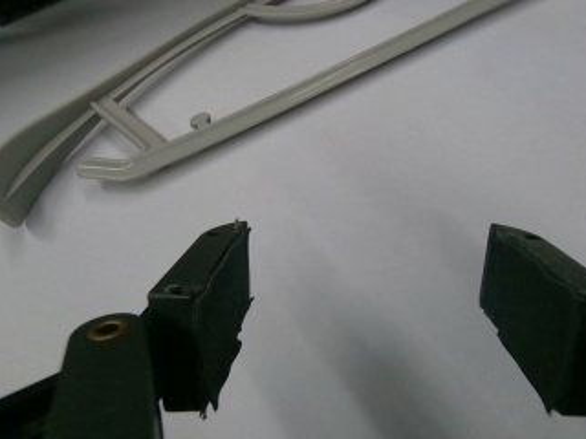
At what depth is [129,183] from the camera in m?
0.20

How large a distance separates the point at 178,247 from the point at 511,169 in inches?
5.72

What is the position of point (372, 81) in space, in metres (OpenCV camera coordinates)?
(0.042, -0.072, 0.205)

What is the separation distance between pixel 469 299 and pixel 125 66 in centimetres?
22.6

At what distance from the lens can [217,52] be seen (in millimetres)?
240

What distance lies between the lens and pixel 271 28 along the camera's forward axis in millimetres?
244

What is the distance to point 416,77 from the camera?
0.656 feet

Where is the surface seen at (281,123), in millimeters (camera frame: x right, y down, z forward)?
(-6, -48, 200)

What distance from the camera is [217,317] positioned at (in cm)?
7.6

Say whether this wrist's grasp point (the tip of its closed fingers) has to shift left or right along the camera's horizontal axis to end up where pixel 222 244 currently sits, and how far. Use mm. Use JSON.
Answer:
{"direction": "left", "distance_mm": 34}

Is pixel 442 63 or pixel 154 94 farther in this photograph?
pixel 154 94

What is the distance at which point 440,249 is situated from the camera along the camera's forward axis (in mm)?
149

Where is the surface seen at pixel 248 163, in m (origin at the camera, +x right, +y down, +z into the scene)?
(-0.021, -0.026, 0.190)

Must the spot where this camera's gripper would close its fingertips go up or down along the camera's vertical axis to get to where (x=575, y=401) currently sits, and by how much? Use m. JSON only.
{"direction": "down", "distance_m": 0.025}

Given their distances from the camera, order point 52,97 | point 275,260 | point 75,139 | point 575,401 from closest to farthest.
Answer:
point 575,401 < point 275,260 < point 75,139 < point 52,97

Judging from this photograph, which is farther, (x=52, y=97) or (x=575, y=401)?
(x=52, y=97)

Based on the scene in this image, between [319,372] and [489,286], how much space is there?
67 mm

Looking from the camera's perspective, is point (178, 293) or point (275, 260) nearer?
point (178, 293)

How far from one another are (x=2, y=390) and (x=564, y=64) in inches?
11.08

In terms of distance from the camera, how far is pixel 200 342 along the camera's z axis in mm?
69

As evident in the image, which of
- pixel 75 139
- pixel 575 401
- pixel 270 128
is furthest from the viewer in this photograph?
pixel 75 139

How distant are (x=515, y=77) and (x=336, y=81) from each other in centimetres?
9.0

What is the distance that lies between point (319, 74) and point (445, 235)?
0.11m

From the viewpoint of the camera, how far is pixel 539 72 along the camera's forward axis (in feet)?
0.62

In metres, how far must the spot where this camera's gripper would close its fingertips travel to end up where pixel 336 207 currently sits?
0.06

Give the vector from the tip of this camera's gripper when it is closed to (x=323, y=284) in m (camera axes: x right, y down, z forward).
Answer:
(-0.007, 0.018, 0.040)

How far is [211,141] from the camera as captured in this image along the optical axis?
20.0cm
